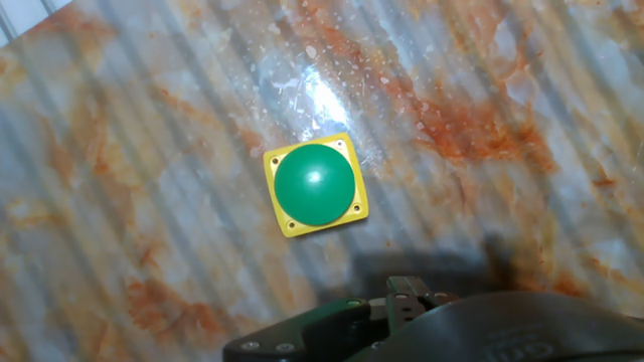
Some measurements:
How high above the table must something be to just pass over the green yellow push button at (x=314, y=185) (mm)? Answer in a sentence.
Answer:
Measured up from the table, the highest point of the green yellow push button at (x=314, y=185) is at 91 millimeters.
